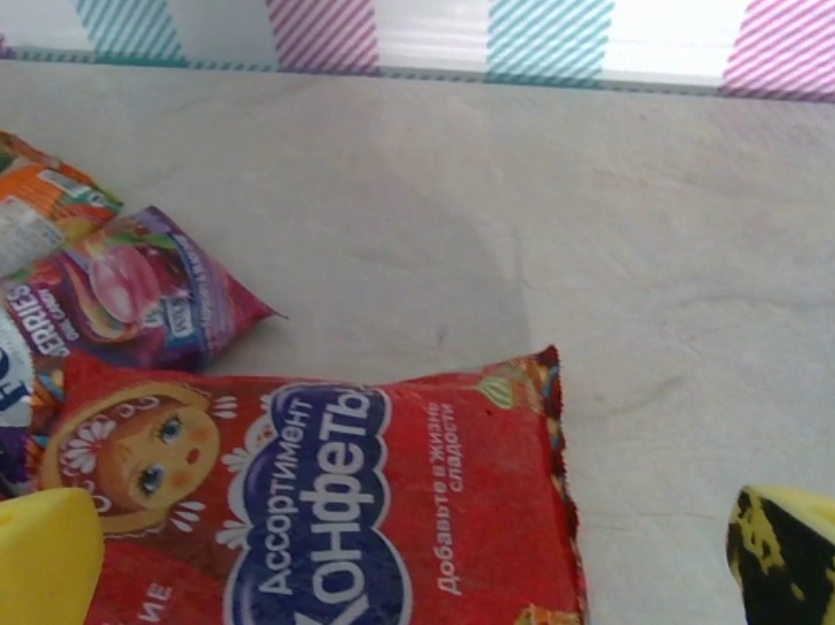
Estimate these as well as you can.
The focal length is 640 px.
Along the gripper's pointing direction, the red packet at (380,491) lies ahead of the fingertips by 11 centimetres.
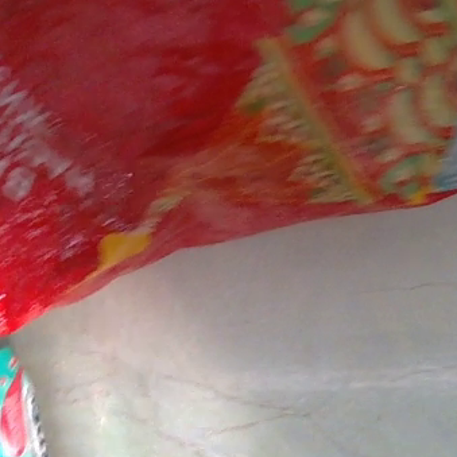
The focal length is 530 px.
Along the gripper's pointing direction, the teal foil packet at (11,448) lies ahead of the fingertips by 7 centimetres.
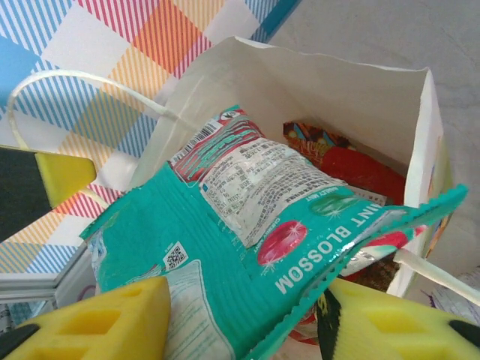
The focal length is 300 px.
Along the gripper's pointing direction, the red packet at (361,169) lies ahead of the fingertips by 17 centimetres.
